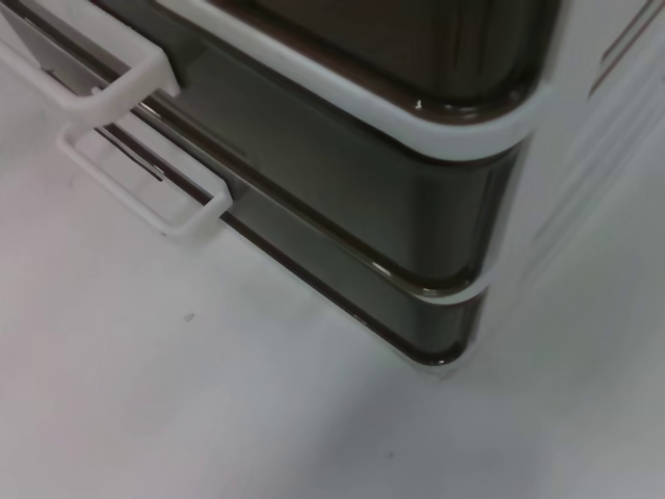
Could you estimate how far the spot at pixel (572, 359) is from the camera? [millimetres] 307 mm
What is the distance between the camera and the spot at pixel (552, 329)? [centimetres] 31 cm
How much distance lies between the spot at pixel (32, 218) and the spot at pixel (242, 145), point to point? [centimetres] 18 cm
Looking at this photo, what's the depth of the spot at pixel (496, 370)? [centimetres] 31 cm
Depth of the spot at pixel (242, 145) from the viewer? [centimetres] 24 cm
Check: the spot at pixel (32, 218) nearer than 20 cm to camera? nope
